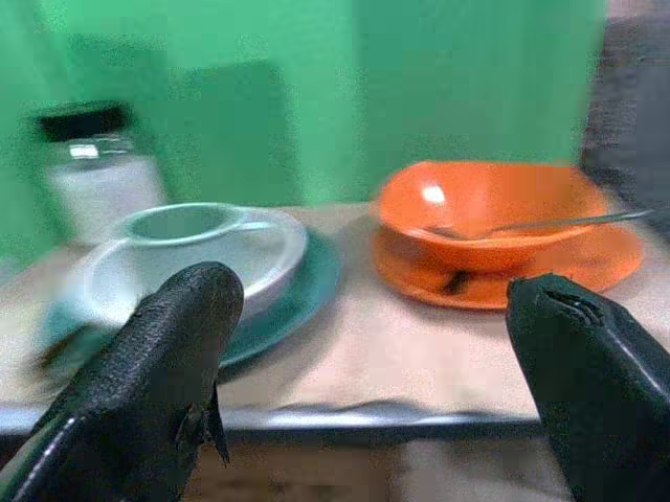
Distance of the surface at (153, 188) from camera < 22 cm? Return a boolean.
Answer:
False
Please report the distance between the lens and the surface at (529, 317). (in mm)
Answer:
89 mm
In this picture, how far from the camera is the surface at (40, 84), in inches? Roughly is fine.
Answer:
18 in
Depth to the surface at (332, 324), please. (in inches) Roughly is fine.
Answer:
12 in
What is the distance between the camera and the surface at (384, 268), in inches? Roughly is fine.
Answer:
14 in
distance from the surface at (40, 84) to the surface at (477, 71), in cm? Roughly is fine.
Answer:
47 cm
